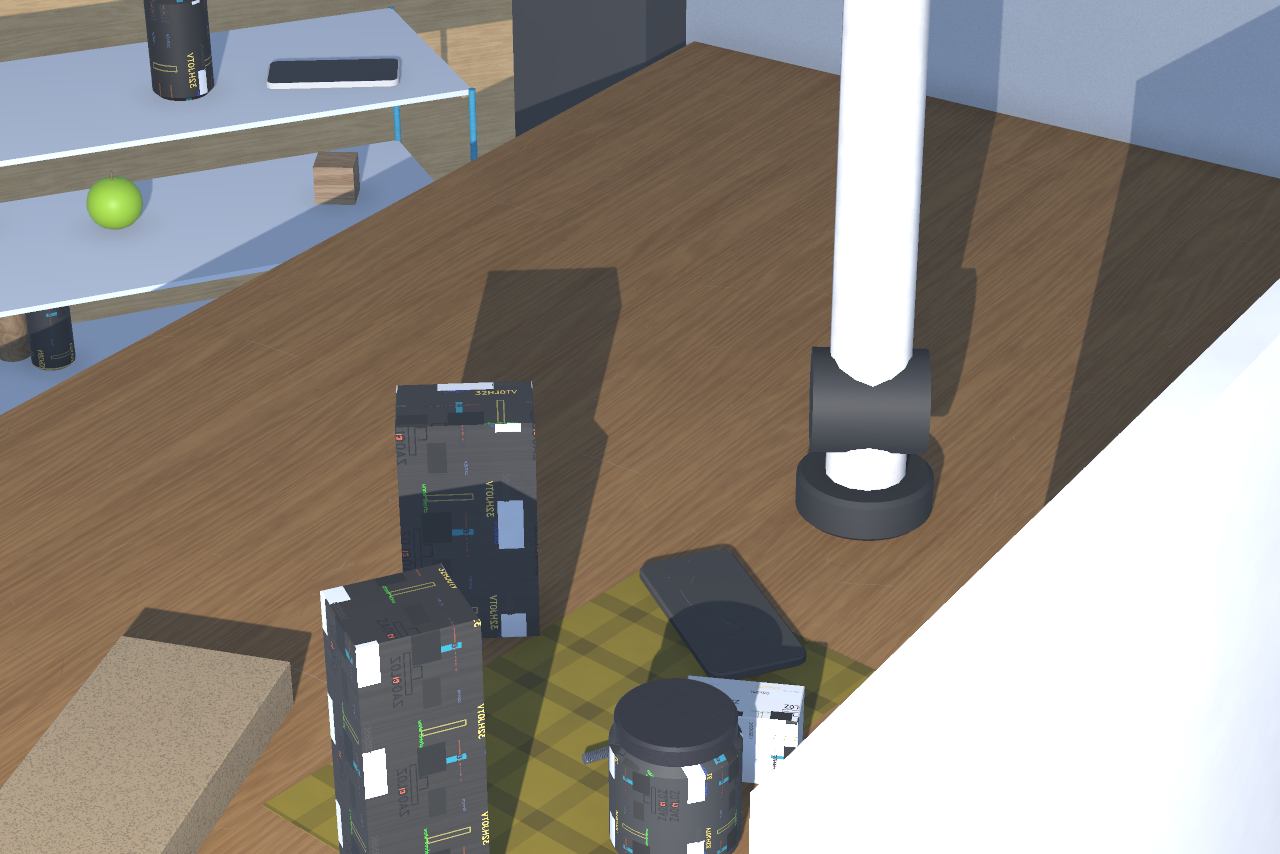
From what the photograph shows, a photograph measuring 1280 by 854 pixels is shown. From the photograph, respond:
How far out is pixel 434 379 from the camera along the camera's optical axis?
2185mm

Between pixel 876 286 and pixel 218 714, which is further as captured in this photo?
pixel 876 286

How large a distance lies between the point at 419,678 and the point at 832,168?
1.25 meters

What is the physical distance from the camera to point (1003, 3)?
8.758 ft

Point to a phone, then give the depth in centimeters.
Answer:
[722, 615], 184.2 centimeters

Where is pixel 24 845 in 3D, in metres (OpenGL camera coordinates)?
(-0.387, -0.263, -1.561)

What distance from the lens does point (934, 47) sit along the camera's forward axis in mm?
2741

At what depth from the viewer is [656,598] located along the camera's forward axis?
6.130 ft

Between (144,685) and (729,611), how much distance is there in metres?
0.43

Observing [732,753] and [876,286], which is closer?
[732,753]

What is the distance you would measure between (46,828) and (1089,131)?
1.51 m

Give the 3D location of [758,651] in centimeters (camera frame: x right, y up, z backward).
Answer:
(8.6, -16.3, -180.1)

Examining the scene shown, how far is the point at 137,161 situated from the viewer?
386.1 cm

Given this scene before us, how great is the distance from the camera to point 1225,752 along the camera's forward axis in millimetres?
1149

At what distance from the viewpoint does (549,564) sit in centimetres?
192.0

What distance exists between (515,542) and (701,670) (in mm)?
163

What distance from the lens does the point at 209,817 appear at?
1.63 m

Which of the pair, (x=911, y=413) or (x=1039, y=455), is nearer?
(x=911, y=413)
